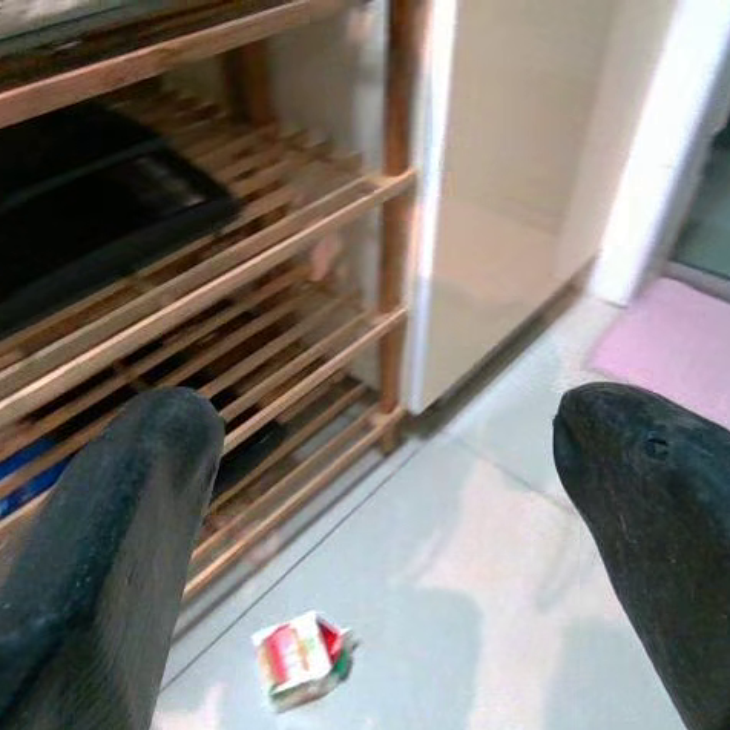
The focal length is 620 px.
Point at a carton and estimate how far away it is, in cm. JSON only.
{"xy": [301, 658], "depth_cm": 68.3}
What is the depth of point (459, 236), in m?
0.736
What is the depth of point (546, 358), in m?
1.095
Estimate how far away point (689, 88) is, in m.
0.912
